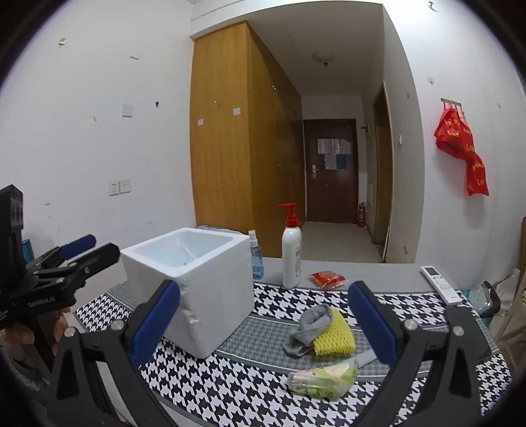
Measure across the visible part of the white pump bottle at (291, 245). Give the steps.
Physical span ≈ 4.7 cm
Edges: (281, 246), (301, 245)
Apparent span = sqrt((301 - 281)^2 + (246 - 245)^2) = 20 px
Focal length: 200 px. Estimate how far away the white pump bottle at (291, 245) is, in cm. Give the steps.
Depth = focal length * physical span / apparent span = 200 * 4.7 / 20 = 47.0 cm
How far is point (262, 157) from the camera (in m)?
1.72
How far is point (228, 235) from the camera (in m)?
0.37
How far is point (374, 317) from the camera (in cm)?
7.4
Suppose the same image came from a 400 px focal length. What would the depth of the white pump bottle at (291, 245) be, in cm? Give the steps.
Depth = focal length * physical span / apparent span = 400 * 4.7 / 20 = 94.0 cm
